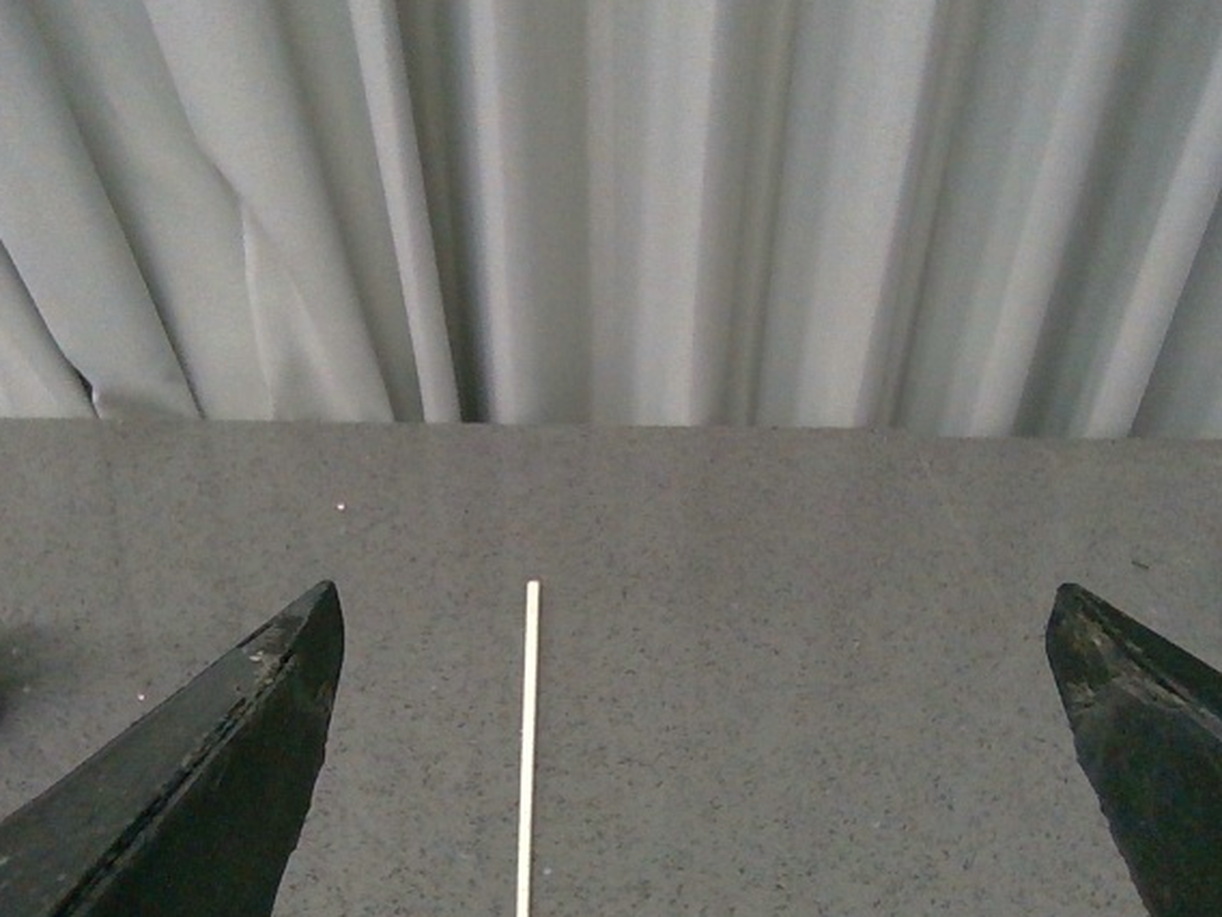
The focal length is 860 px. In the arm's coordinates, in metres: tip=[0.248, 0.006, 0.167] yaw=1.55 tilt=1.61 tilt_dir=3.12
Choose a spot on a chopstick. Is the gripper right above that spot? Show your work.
Chopstick: at (528, 748)
Spot straight below the gripper: below the image
Gap right in the image: about -0.052 m
Gap up in the image: about 0.216 m
Image right, in the arm's axes = (cos(yaw), sin(yaw)) = (cos(1.55), sin(1.55)) = (0.021, 1.000)
Image up, in the arm's axes = (-sin(yaw), cos(yaw)) = (-1.000, 0.021)
Move = gap right * image right + gap up * image up = -0.052 * (0.021, 1.000) + 0.216 * (-1.000, 0.021) = (-0.217, -0.047) m
New position = tip + move = (0.248, 0.006) + (-0.217, -0.047) = (0.031, -0.041) m
Distance to move = sqrt((-0.217)^2 + (-0.047)^2) = 0.222 m
Lined up (within 0.02 m)? 0.222 >= 0.02, so no
